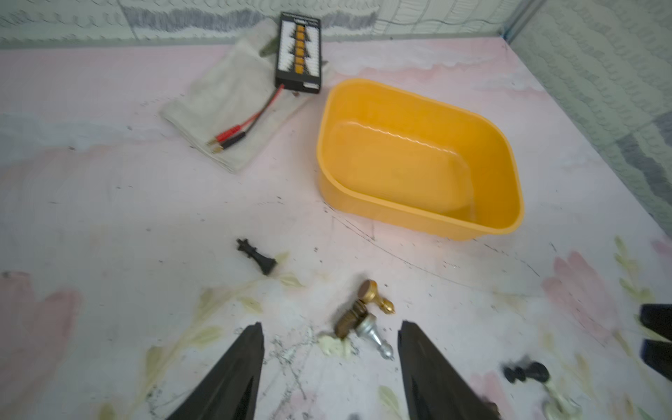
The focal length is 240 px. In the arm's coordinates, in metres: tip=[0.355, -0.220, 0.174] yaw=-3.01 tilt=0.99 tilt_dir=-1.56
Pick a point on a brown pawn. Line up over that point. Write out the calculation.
Brown pawn: pixel (367, 293)
Where the gripper would land: (304, 341)
Offset right in the picture ≈ 0.060 m
Offset up in the picture ≈ 0.039 m
Picture right, in the arm's axes = (cos(yaw), sin(yaw)) = (cos(-3.01), sin(-3.01)) = (-0.991, -0.131)
Picture up, in the arm's axes = (-sin(yaw), cos(yaw)) = (0.131, -0.991)
Move = offset right × picture right + offset up × picture up = 0.060 × (-0.991, -0.131) + 0.039 × (0.131, -0.991) = (-0.054, -0.047) m
New position = tip + move = (0.355, -0.220) + (-0.054, -0.047) = (0.301, -0.267) m
Length of the move = √((-0.054)² + (-0.047)²) = 0.072 m
Lined up before moving (within 0.02 m)? 0.072 ≥ 0.02, so no
